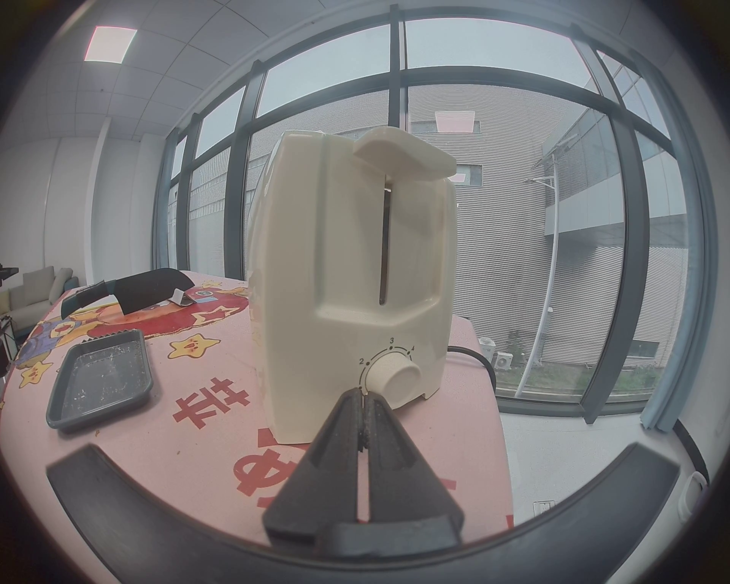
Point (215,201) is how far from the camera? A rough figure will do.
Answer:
Maybe 177 centimetres.
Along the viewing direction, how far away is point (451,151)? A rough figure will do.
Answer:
It's about 85 centimetres away.
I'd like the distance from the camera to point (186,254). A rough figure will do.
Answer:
215 centimetres, roughly.
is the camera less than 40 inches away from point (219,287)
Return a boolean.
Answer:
true
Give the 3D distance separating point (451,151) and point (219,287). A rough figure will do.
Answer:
Looks like 118 centimetres.
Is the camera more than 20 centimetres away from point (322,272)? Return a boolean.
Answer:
false
